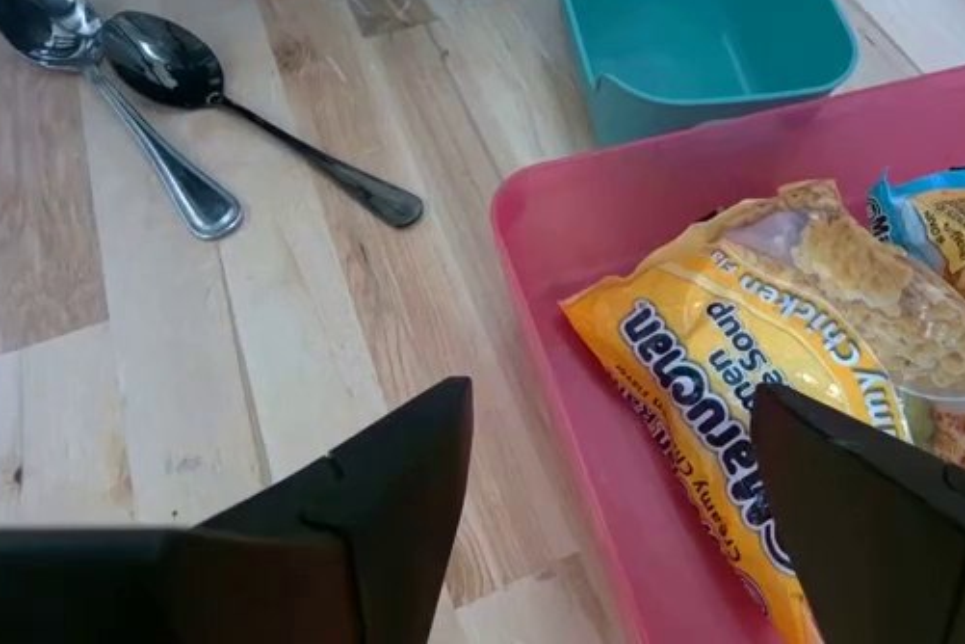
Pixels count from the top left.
1. Is the left half of the image free of the yellow packet at (800, 353)? Return JSON.
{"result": "yes"}
2. Which side of the image is free of the yellow packet at (800, 353), right or left? Return JSON.
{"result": "left"}
